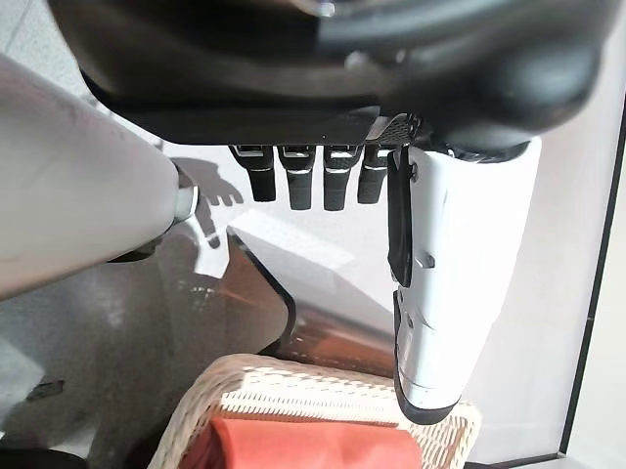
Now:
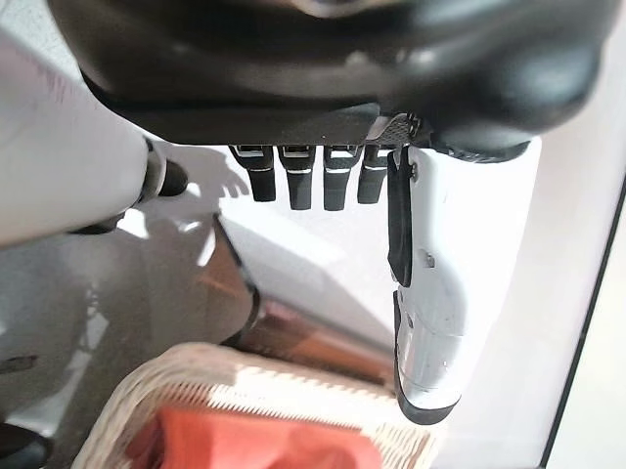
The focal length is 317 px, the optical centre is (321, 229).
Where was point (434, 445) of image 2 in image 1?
[470, 434]
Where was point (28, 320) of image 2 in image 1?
[55, 346]
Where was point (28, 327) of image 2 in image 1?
[56, 353]
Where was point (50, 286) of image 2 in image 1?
[74, 311]
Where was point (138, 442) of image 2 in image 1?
[193, 454]
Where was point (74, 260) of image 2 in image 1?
[95, 283]
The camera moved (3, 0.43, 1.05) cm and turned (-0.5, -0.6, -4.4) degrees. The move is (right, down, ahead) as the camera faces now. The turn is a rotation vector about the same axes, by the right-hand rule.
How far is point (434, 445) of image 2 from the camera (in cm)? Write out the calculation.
Match in image 1: (470, 434)
Lens distortion: small
With the camera's turn undone = (470, 434) rotated by (0.5, 0.6, 4.4) degrees = (457, 442)
Shift in x = 457 - 434 = 23 px
Pixels from centre = 457 - 321 = 136 px
Depth = (focal length · move right - pixels from centre · move ahead) / shift = (317 · 3 - 136 · 1.05) / 23 = (951 - 142.8) / 23 = 808.2 / 23 = 35.1 cm
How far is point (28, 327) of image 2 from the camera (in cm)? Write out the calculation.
Match in image 1: (56, 353)
Lens distortion: small
With the camera's turn undone = (56, 353) rotated by (0.5, 0.6, 4.4) degrees = (54, 328)
Shift in x = 54 - 28 = 26 px
Pixels from centre = 54 - 321 = -267 px
Depth = (focal length · move right - pixels from centre · move ahead) / shift = (317 · 3 - (-267) · 1.05) / 26 = (951 - (-280.35)) / 26 = 1231.35 / 26 = 47.4 cm
